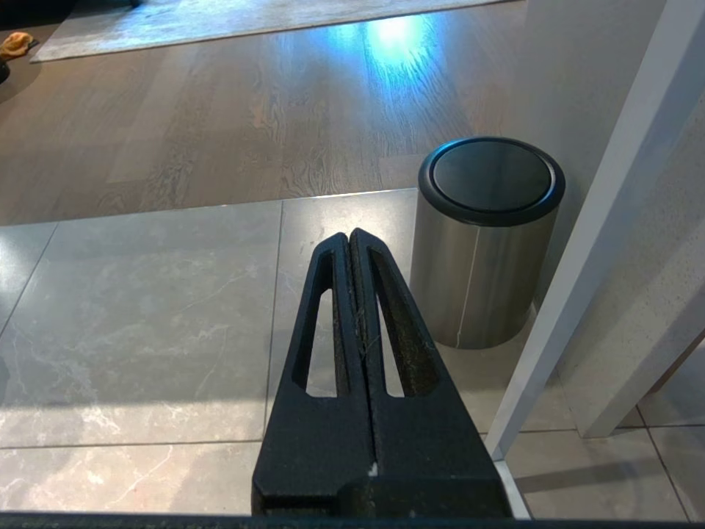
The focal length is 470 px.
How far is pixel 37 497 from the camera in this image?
0.71 m

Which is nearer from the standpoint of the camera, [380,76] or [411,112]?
[411,112]

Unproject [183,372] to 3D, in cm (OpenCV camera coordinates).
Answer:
(-31.2, 19.8, 84.6)

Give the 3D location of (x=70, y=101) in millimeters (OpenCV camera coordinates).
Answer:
(-964, -556, 1531)

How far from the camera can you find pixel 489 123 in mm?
1283

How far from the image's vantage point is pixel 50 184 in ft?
4.07

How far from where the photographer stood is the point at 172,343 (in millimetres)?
888

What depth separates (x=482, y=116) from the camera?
4.286 ft

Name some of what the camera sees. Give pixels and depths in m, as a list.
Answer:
- dark bin (487, 234): 0.659 m

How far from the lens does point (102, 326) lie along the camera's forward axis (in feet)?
3.02

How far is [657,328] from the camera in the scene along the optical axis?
57.3 cm

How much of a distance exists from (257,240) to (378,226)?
27.2 centimetres

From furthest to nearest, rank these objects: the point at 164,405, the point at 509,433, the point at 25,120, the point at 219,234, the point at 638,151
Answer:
the point at 25,120 > the point at 219,234 > the point at 164,405 > the point at 509,433 > the point at 638,151

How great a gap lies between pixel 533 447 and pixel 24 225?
1239mm

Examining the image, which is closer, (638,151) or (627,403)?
(638,151)

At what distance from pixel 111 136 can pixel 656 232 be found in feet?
4.55

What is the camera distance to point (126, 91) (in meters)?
1.54

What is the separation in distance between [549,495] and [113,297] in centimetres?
87.5
